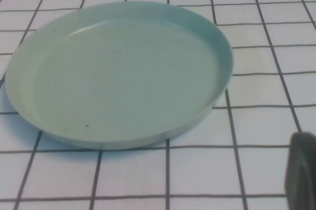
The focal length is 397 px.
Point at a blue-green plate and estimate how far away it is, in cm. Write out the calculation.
Pixel: (120, 71)
Edges: (5, 75), (231, 75)
Size in the image = 231 − 5 = 226 px
True size ≈ 18.7 cm
Depth = focal length × true size ÷ size in the image = 397 × 18.7 ÷ 226 = 32.8 cm
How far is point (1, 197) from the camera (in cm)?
26.7
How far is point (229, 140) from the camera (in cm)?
29.4
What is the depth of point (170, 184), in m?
0.27
